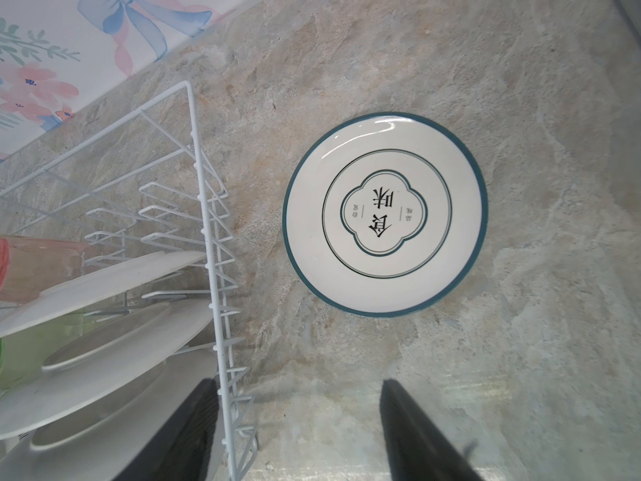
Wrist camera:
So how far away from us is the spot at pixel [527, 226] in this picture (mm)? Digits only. 232
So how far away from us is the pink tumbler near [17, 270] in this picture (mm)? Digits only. 264
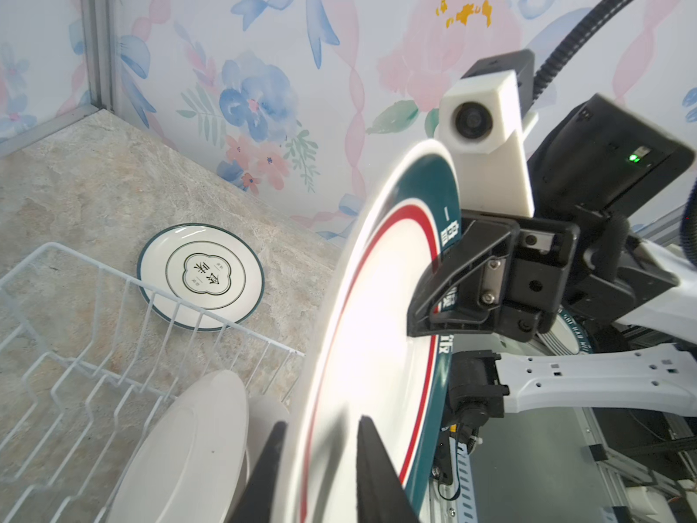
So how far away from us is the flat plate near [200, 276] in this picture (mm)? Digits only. 425
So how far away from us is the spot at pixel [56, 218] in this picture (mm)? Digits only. 361
